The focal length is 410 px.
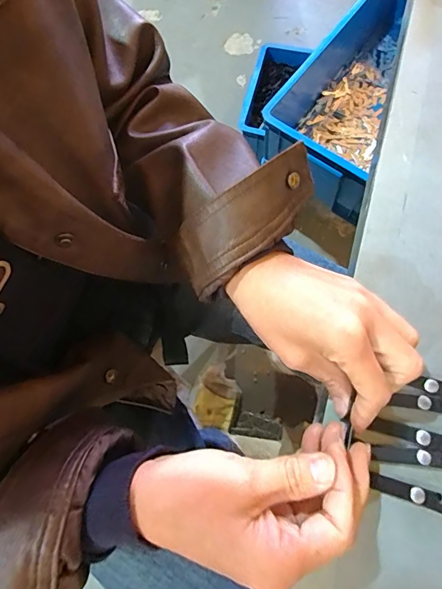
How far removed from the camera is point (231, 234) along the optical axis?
9.81 inches

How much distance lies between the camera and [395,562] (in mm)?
269

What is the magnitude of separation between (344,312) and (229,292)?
74 millimetres

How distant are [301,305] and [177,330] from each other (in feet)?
0.977

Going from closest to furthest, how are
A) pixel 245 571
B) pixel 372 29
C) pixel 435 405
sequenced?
pixel 245 571
pixel 435 405
pixel 372 29

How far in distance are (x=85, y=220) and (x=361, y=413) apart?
187 millimetres

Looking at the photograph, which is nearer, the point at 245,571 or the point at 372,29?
the point at 245,571

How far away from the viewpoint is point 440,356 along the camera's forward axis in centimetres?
28.5

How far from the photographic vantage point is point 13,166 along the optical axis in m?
0.186

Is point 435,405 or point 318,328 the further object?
point 435,405

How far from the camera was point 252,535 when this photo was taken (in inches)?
8.75

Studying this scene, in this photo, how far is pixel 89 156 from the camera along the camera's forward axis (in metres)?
0.230

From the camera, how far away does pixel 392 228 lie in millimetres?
306

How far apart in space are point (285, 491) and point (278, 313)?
0.287 ft

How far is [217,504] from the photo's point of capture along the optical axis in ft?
0.734

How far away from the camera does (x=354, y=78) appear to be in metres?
0.998

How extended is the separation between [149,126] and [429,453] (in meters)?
0.285

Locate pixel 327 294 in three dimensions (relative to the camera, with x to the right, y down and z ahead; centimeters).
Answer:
(6.1, -0.4, 24.2)

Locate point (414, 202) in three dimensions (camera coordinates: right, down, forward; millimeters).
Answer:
(148, -74, 308)

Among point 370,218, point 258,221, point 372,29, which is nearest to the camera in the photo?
point 258,221

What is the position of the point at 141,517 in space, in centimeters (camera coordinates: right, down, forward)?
(-3.9, 10.4, 23.4)

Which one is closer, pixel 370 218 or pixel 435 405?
pixel 435 405

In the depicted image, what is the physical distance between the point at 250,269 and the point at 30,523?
0.171 metres
